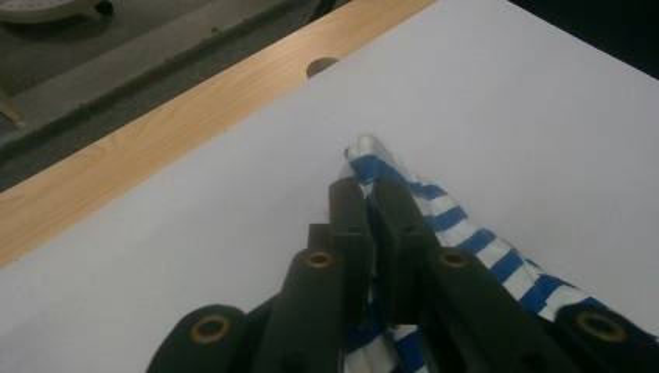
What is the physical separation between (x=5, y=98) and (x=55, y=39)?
34.6 cm

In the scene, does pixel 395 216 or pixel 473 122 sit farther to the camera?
pixel 473 122

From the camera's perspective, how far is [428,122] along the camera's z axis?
33.9 centimetres

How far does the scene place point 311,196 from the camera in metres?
0.30

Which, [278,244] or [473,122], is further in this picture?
[473,122]

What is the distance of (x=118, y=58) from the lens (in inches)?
49.57

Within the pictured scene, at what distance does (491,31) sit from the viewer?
0.41m

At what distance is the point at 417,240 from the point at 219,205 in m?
0.24

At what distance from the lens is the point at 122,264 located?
26.9cm

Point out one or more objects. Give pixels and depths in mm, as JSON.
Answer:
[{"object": "bare wooden strip", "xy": [139, 146], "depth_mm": 350}]

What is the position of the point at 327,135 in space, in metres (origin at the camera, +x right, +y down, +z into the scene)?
(-0.003, -0.050, 0.331)

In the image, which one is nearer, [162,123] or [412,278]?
[412,278]

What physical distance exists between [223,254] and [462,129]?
0.25m

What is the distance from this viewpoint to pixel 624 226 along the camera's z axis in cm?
28.4

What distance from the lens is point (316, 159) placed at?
31.8 centimetres

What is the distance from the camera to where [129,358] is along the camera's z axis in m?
0.24

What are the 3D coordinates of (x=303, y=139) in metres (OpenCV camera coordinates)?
(-0.026, -0.046, 0.329)

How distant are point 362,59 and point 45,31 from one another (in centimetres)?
157.2
